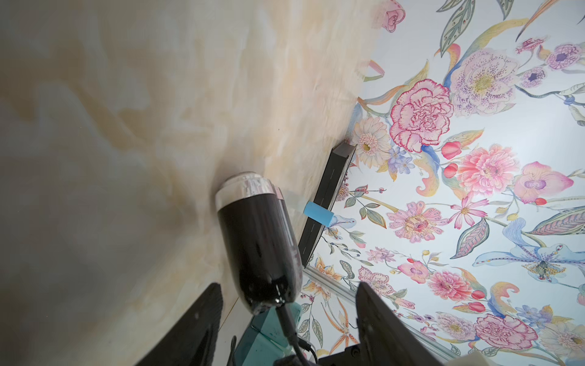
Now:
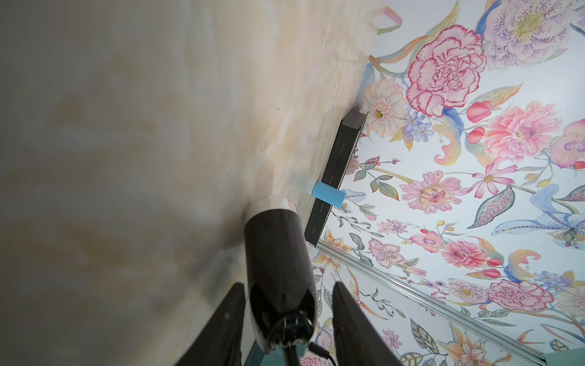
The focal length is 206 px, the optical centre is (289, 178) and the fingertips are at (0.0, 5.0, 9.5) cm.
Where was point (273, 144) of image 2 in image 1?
[273, 154]
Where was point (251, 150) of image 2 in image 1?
[259, 155]
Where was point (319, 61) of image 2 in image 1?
[311, 99]
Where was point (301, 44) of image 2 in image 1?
[297, 88]
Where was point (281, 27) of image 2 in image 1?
[285, 77]
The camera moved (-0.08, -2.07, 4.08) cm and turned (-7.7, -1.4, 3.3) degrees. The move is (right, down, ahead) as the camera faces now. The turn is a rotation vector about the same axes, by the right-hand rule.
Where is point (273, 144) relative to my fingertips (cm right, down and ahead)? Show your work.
In image 1: (273, 154)
Lens distortion: small
Without the rotation = (273, 154) rotated by (7.7, 1.4, -3.3) degrees = (276, 126)
Parallax in y = 126 - 144 = -18 px
Pixels from centre = 126 - 178 = -52 px
Depth = (focal length · move down - pixels from centre · move ahead) / parallax = (206 · (-2.07) - (-52) · 4.08) / (-18) = (-426.42 - (-212.16)) / (-18) = -214.26 / (-18) = 11.9 cm
Right of the camera = (x - centre x) · depth / focal length = (273 - 289) · 11.9 / 206 = -0.9 cm
Down from the camera = (y - centre y) · depth / focal length = (144 - 178) · 11.9 / 206 = -2.0 cm
From the fingertips = (right, down, depth) - fingertips = (-0.9, -2.0, 11.9) - (0.0, 5.0, 9.5) = (-0.9, -7.0, 2.4) cm
Between the fingers? no
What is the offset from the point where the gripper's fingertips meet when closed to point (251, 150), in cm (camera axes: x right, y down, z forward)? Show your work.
In image 1: (259, 155)
Lens distortion: small
Without the rotation = (259, 155) rotated by (7.7, 1.4, -3.3) degrees = (261, 128)
Parallax in y = 128 - 150 = -22 px
Pixels from centre = 128 - 178 = -50 px
Depth = (focal length · move down - pixels from centre · move ahead) / parallax = (206 · (-2.07) - (-50) · 4.08) / (-22) = (-426.42 - (-204)) / (-22) = -222.42 / (-22) = 10.1 cm
Right of the camera = (x - centre x) · depth / focal length = (251 - 289) · 10.1 / 206 = -1.9 cm
Down from the camera = (y - centre y) · depth / focal length = (150 - 178) · 10.1 / 206 = -1.4 cm
From the fingertips = (right, down, depth) - fingertips = (-1.9, -1.4, 10.1) - (0.0, 5.0, 9.5) = (-1.9, -6.4, 0.6) cm
Between the fingers? no
